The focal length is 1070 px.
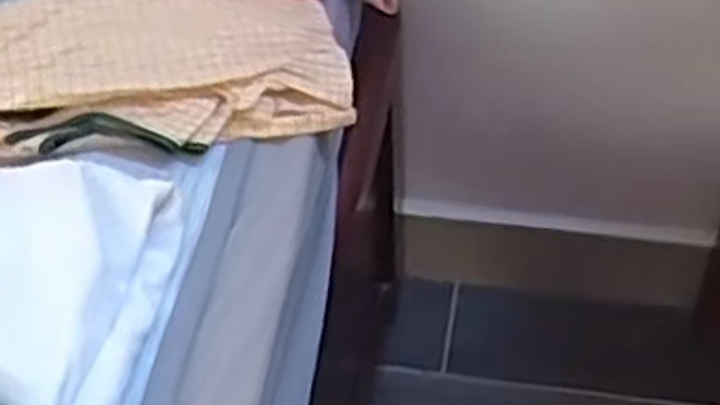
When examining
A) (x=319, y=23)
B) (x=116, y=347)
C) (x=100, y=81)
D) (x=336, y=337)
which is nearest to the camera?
(x=116, y=347)

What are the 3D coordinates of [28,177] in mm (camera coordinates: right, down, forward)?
(-203, -15, 660)

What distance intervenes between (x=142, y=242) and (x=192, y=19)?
0.639 ft

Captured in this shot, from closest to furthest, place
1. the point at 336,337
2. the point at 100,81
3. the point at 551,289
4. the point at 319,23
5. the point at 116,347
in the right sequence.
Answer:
the point at 116,347 < the point at 100,81 < the point at 319,23 < the point at 336,337 < the point at 551,289

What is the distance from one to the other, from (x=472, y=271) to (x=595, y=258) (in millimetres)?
150

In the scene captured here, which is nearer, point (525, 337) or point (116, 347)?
point (116, 347)

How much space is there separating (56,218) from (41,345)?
0.291 ft

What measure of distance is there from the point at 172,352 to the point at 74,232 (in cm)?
9.0

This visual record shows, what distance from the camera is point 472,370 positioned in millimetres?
1265

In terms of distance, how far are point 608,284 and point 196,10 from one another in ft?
2.358

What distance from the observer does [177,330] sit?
636 mm

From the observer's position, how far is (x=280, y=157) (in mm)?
732

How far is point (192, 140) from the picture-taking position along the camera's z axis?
715 mm

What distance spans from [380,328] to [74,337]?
26.02 inches

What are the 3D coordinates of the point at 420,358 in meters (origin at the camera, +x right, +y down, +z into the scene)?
(0.072, 0.183, 1.269)

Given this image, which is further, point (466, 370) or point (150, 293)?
point (466, 370)

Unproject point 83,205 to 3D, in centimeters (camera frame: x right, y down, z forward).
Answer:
(-16.3, 0.1, 63.7)

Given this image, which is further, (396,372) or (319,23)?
(396,372)

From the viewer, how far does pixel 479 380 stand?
1.239m

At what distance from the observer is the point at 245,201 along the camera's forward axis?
70.5cm

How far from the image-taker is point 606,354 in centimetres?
130.2

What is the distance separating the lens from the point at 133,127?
714 mm

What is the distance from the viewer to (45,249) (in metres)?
0.629
